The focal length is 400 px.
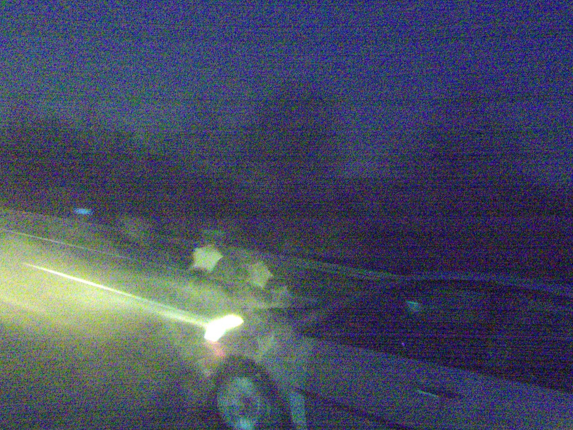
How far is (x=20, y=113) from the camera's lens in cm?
4048

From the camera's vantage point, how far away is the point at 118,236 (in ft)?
70.5

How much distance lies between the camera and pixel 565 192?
17759mm

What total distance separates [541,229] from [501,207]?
197cm

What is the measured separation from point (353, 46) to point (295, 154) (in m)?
24.3

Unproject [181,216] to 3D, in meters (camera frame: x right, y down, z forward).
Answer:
(-6.15, 0.10, 23.95)

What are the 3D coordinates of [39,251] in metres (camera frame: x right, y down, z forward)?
(-7.62, 1.10, 12.73)

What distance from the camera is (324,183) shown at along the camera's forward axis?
24.2 m

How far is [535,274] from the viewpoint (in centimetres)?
1710

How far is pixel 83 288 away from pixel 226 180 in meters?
16.7

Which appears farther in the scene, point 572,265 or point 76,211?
point 76,211

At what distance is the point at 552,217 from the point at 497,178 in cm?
335

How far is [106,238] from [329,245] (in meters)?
11.7

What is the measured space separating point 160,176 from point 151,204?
2454 mm

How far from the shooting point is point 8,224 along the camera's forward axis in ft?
82.9

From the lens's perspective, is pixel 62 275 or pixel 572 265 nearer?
pixel 62 275

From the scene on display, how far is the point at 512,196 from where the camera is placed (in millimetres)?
19105

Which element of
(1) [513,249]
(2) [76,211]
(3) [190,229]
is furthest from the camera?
(3) [190,229]

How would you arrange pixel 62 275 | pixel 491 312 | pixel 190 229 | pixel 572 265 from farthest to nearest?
pixel 190 229 → pixel 572 265 → pixel 62 275 → pixel 491 312

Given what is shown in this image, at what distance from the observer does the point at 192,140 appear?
1136 inches

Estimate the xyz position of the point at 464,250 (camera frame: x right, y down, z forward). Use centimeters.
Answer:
(751, 142, 1643)

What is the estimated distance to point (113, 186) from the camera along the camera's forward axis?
1264 inches

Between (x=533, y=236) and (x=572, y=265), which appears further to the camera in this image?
(x=533, y=236)
